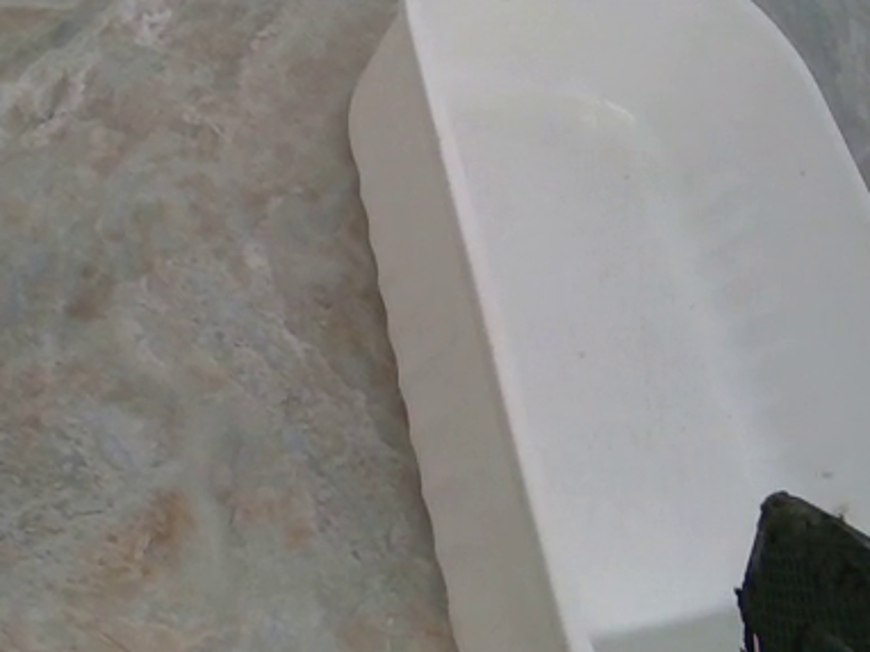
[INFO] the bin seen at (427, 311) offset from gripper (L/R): right by 3.0 cm
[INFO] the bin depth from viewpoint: 23.5 cm
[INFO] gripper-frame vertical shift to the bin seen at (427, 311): down by 5.1 cm
